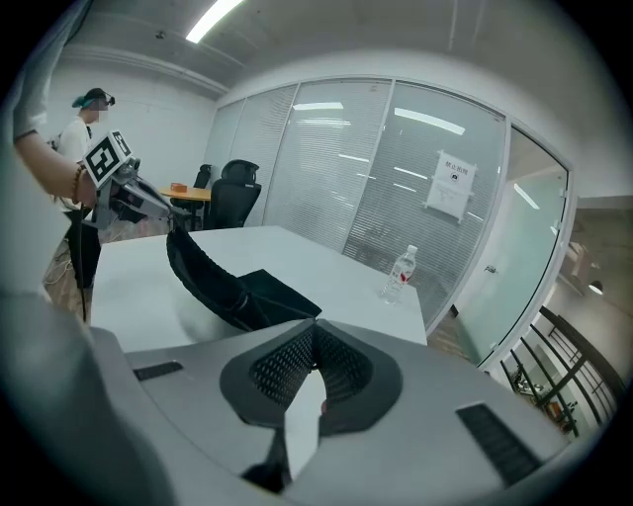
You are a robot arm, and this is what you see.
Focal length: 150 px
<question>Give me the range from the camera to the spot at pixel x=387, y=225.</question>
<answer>approx. 3.9 feet</answer>
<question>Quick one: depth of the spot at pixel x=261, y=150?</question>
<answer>approx. 5.4 feet</answer>
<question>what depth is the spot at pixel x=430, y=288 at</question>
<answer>approx. 3.6 feet</answer>
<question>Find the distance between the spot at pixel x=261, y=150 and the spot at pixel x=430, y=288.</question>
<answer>approx. 7.8 feet</answer>
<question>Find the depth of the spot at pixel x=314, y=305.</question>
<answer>approx. 1.3 feet</answer>
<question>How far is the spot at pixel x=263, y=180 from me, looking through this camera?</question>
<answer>approx. 5.5 feet</answer>
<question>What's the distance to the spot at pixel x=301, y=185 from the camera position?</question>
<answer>approx. 4.8 feet</answer>
